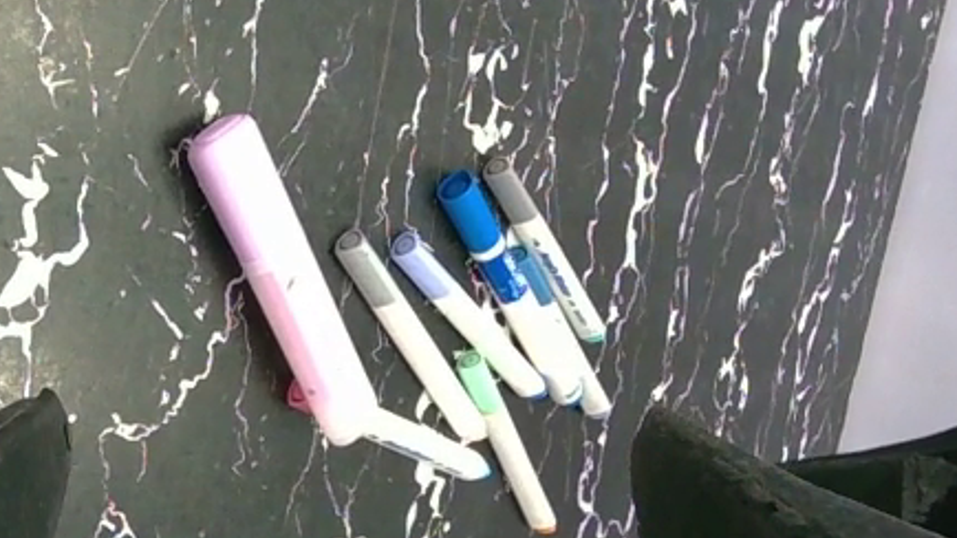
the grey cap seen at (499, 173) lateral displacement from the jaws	58 mm to the right
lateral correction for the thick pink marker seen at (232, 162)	left
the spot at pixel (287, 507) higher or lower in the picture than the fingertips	lower
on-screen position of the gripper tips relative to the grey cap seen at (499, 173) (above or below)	below
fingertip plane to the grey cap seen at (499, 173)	203 mm
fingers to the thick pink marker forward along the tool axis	127 mm
